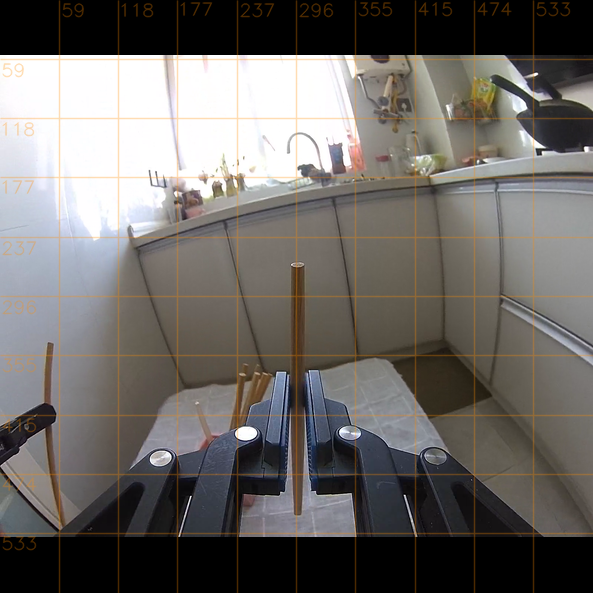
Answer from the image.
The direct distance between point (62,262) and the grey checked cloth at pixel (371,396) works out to 85.0 centimetres.
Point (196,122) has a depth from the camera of 134.0 centimetres.
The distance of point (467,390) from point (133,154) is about 166.5 centimetres.
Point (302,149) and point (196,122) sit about 75.1 centimetres from each other.
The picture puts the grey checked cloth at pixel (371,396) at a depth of 53.1 centimetres.
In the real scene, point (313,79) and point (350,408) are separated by 173.8 centimetres, point to point.
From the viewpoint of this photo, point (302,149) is 118.0 centimetres away.
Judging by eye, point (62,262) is 54.5 centimetres from the camera.
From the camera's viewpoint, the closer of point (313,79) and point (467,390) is point (467,390).
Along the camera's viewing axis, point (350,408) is 51.3 centimetres out.
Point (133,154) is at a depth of 92.4 centimetres.
